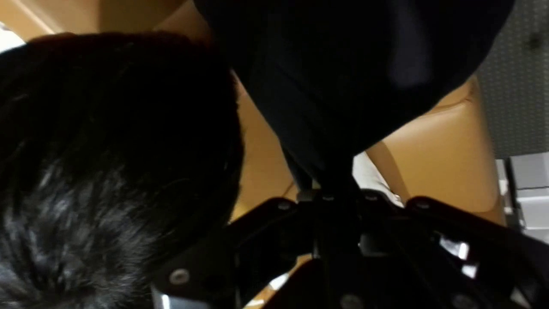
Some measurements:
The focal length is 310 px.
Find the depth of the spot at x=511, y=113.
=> I'd estimate 142.2 centimetres.
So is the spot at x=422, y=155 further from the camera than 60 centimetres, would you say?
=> yep
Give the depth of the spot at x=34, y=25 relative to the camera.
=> Maybe 63.1 centimetres.
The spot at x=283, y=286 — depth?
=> That's 8.6 centimetres.
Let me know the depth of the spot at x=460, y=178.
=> 118.3 centimetres or so.
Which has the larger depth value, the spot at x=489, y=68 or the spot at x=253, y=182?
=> The spot at x=489, y=68, I'd say.
